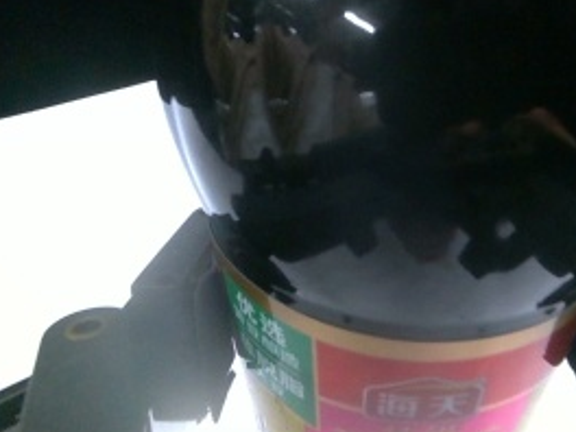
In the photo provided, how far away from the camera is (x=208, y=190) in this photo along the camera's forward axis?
0.212 feet

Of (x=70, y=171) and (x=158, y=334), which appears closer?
(x=158, y=334)

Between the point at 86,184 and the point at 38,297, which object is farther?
the point at 86,184

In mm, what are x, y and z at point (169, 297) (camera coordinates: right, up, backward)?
(-17, -12, -73)

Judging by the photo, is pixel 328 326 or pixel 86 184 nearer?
pixel 328 326

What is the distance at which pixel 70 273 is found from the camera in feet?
0.847

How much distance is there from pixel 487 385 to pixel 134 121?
0.385 metres

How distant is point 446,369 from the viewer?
0.205 feet

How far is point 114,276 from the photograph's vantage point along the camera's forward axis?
0.254 m

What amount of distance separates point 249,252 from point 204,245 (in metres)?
0.023

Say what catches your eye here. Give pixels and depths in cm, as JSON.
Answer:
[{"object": "dark glossy sauce bottle", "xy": [430, 138], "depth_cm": 4.5}]

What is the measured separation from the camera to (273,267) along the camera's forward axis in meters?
0.062

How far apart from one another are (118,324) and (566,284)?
0.198 feet

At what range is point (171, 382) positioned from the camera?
0.255 feet

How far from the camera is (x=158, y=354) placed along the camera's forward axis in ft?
0.245

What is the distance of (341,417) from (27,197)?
306 mm

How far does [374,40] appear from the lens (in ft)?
0.142

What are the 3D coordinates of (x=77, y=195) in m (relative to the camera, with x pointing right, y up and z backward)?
(-0.133, 0.014, -0.319)
